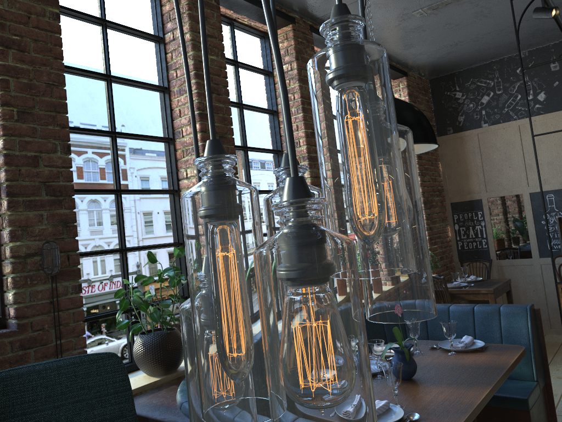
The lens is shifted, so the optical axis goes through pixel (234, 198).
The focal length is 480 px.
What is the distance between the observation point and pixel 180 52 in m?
3.12

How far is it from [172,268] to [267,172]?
5.05 feet

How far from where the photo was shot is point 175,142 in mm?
3158

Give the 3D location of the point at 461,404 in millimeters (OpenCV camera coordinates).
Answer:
(1000, 906, 2128)

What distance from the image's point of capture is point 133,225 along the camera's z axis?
288cm

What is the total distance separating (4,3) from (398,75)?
4698 mm

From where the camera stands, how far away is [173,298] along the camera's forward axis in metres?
2.73

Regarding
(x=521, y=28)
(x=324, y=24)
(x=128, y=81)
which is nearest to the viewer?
(x=324, y=24)

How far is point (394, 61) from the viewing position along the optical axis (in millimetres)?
5611

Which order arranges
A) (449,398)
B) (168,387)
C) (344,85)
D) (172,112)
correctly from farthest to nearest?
(172,112), (168,387), (449,398), (344,85)

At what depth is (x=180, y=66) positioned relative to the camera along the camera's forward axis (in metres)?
3.13

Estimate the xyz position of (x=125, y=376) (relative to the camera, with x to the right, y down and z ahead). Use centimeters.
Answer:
(-45, 72, 197)

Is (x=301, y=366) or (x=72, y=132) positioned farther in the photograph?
(x=72, y=132)

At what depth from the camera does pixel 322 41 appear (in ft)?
14.7

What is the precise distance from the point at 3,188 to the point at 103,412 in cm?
102

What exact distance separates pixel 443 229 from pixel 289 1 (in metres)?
3.72

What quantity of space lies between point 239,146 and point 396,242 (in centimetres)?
328

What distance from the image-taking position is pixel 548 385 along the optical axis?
3.29 metres

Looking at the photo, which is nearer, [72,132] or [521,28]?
[72,132]

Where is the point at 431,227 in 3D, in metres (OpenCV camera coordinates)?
(2.34, 0.35, 5.78)

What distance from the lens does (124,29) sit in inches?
119

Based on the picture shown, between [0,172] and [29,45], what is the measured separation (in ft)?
2.02

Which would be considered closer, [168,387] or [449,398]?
[449,398]
